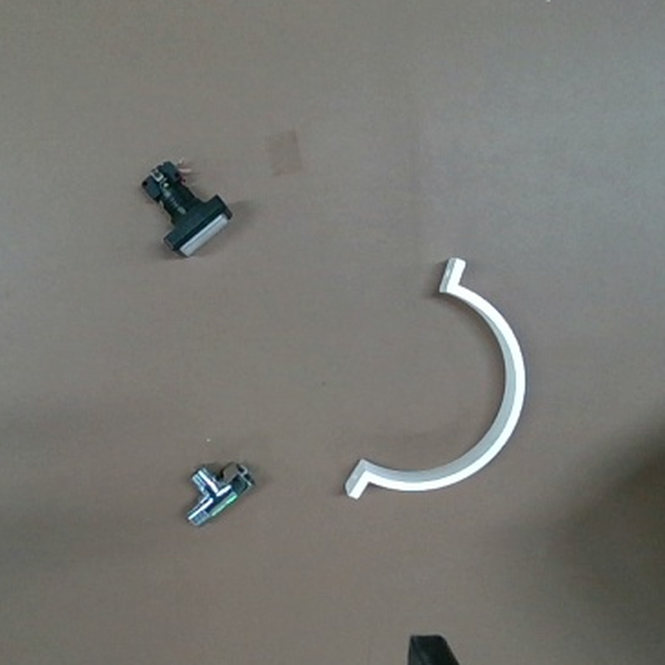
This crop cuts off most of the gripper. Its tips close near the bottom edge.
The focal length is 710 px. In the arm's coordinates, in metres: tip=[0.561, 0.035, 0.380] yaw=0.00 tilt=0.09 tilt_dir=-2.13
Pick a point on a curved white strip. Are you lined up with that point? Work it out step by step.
Curved white strip: pixel (407, 480)
Where the gripper would land: (259, 387)
Error right in the picture ~ 0.113 m
Error up in the picture ~ -0.071 m
Picture right, in the arm's axes = (cos(yaw), sin(yaw)) = (cos(0.00), sin(0.00)) = (1.000, 0.000)
Picture up, in the arm's axes = (-sin(yaw), cos(yaw)) = (0.000, 1.000)
Move = error right * picture right + error up * picture up = 0.113 * (1.000, 0.000) + (-0.071) * (0.000, 1.000) = (0.113, -0.071) m
Goal = tip + move = (0.561, 0.035) + (0.113, -0.071) = (0.674, -0.036) m
Distance to move = sqrt(0.113**2 + (-0.071)**2) = 0.133 m
Lined up (within 0.02 m)? 0.133 >= 0.02, so no
